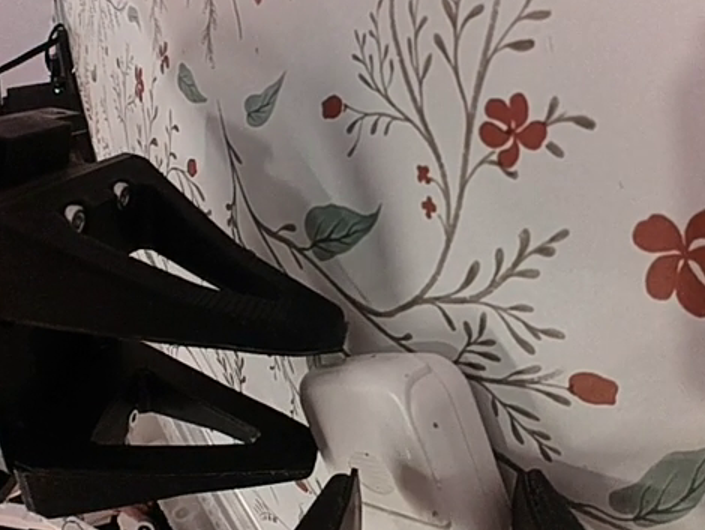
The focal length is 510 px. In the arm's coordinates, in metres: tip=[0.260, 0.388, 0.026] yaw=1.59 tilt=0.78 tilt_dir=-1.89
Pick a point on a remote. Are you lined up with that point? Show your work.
Remote: pixel (411, 445)
Where the gripper would land if lowered vertically: (434, 495)
Gap right in the image ~ -0.005 m
Gap up in the image ~ 0.012 m
Image right, in the arm's axes = (cos(yaw), sin(yaw)) = (cos(1.59), sin(1.59)) = (-0.019, 1.000)
Image up, in the arm's axes = (-sin(yaw), cos(yaw)) = (-1.000, -0.019)
Move = gap right * image right + gap up * image up = -0.005 * (-0.019, 1.000) + 0.012 * (-1.000, -0.019) = (-0.012, -0.005) m
Target = tip + move = (0.260, 0.388) + (-0.012, -0.005) = (0.248, 0.383) m
Distance to move = sqrt((-0.012)**2 + (-0.005)**2) = 0.013 m
Lined up (within 0.02 m)? 0.013 < 0.02, so yes
